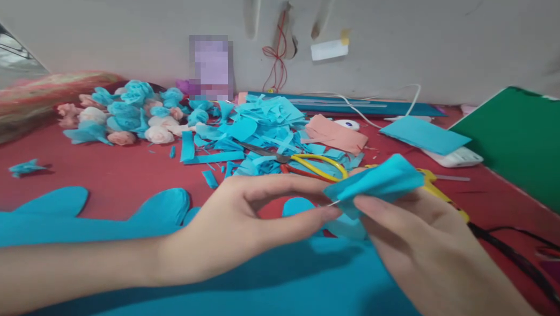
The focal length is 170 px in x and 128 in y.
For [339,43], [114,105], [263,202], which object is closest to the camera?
[263,202]

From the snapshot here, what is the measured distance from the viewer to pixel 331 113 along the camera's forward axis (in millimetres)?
416

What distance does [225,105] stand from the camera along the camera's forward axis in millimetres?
339

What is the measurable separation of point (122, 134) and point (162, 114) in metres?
0.074

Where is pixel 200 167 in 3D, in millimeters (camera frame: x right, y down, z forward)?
(-123, 19, 253)

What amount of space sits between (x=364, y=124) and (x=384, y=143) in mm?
83

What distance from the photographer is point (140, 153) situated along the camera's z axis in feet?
0.844

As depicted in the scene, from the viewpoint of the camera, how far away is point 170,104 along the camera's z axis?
0.290 metres

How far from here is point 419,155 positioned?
1.131 feet

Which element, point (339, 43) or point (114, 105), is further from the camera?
point (339, 43)

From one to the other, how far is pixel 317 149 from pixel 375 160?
0.108 meters

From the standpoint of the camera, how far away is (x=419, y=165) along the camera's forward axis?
32.7 cm

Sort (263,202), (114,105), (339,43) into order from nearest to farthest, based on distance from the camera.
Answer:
(263,202) < (114,105) < (339,43)

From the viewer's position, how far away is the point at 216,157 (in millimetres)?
266

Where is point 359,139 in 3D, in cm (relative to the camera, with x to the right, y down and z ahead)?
(15.6, -4.9, 34.0)

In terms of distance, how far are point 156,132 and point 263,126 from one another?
0.598ft

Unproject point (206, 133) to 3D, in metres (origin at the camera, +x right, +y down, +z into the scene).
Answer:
(-0.132, -0.057, 0.290)

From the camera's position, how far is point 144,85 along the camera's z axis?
27.6 cm

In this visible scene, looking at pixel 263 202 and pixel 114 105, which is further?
pixel 114 105

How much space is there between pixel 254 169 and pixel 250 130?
0.100m

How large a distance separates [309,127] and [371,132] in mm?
150

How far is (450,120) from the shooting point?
480 mm
